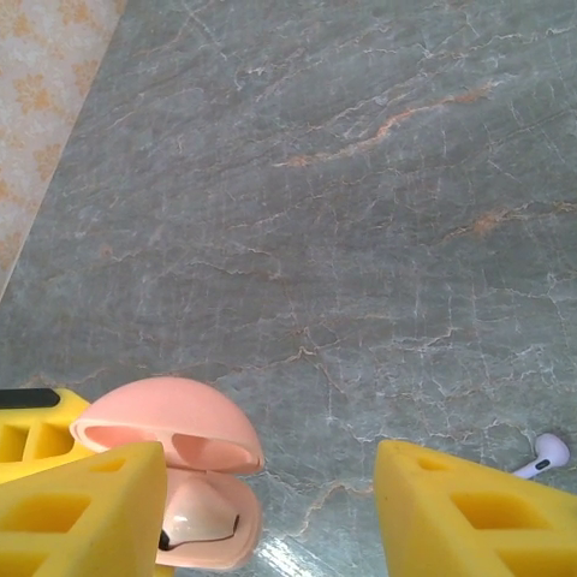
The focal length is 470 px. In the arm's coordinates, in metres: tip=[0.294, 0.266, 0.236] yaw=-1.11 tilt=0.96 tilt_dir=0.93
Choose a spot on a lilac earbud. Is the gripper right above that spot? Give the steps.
Lilac earbud: pixel (543, 454)
Spot straight below the gripper: (479, 463)
Offset right in the picture ≈ 0.034 m
Offset up in the picture ≈ 0.003 m
Picture right, in the arm's axes = (cos(yaw), sin(yaw)) = (cos(-1.11), sin(-1.11)) = (0.445, -0.896)
Picture up, in the arm's axes = (-sin(yaw), cos(yaw)) = (0.896, 0.445)
Move = offset right × picture right + offset up × picture up = 0.034 × (0.445, -0.896) + 0.003 × (0.896, 0.445) = (0.018, -0.029) m
Goal = tip + move = (0.294, 0.266) + (0.018, -0.029) = (0.312, 0.237) m
Distance to move = √(0.018² + (-0.029)²) = 0.034 m
Lined up (within 0.02 m)? 0.034 ≥ 0.02, so no
